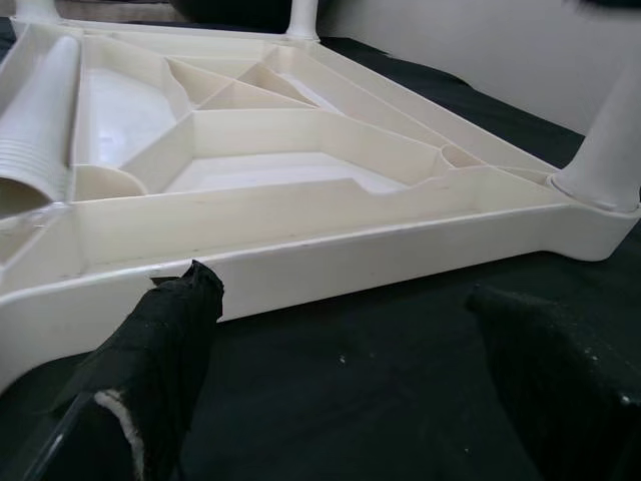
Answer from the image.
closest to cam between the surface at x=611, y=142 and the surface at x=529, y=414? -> the surface at x=529, y=414
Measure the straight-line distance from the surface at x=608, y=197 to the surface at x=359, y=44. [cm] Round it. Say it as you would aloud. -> seventy-six centimetres
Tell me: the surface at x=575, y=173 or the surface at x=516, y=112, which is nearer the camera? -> the surface at x=575, y=173
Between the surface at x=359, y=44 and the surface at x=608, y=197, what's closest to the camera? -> the surface at x=608, y=197
